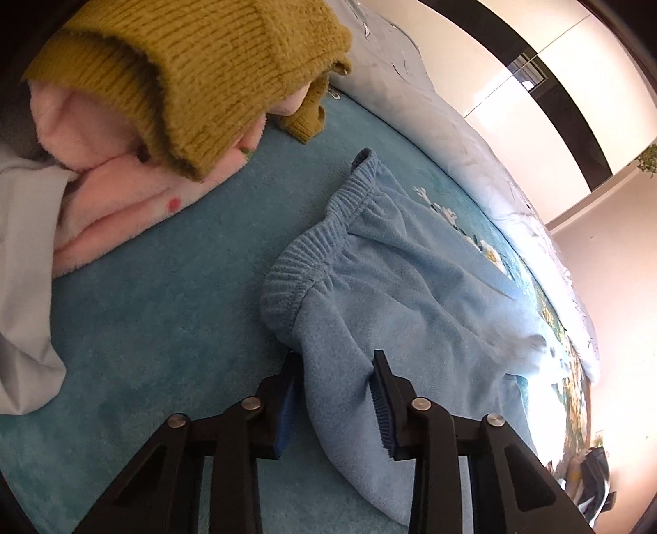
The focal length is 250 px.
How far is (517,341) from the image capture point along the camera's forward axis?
0.251 m

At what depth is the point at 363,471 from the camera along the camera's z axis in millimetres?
98

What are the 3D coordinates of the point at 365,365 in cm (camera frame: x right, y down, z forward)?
(1.4, 3.3, 10.7)

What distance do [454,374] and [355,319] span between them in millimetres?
91

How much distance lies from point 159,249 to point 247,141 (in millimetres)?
91

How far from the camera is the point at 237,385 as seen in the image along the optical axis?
10.6cm

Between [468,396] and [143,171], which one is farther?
[468,396]

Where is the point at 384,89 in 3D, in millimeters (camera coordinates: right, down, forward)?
(89, -348, 331)

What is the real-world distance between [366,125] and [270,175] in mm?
242

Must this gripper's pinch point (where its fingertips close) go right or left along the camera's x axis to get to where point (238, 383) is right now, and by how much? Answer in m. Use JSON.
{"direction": "left", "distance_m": 0.044}

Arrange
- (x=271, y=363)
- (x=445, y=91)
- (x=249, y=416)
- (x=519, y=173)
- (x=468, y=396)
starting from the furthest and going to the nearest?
(x=519, y=173) > (x=445, y=91) > (x=468, y=396) > (x=271, y=363) > (x=249, y=416)

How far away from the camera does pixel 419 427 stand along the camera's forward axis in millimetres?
69

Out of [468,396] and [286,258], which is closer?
[286,258]

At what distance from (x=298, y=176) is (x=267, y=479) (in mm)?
208

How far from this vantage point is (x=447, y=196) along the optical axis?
14.05 inches

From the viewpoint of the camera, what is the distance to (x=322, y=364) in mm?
99

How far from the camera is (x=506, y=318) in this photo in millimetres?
257

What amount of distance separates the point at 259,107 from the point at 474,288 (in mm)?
225

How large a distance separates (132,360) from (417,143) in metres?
0.484

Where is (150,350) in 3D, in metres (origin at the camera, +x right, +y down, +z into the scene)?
(-0.083, 0.028, 0.090)

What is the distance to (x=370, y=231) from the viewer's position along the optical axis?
16.7 centimetres

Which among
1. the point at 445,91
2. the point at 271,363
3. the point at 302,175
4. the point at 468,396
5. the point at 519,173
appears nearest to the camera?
the point at 271,363

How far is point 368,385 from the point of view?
0.354ft

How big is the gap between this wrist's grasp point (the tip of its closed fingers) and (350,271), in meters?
0.051

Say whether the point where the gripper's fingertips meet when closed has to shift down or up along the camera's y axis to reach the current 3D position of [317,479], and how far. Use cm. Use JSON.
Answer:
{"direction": "down", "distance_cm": 6.1}

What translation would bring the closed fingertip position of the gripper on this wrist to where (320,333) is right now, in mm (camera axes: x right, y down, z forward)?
(-5, -16, -27)
